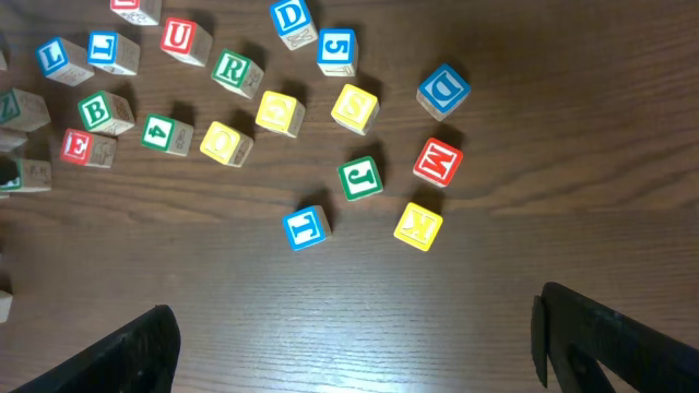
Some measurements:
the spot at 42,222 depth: 37.1 cm
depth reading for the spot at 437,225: 27.9 cm
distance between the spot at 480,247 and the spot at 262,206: 19.8 cm
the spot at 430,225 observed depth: 28.0 cm
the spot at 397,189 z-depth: 31.4 cm
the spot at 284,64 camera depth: 33.2 cm
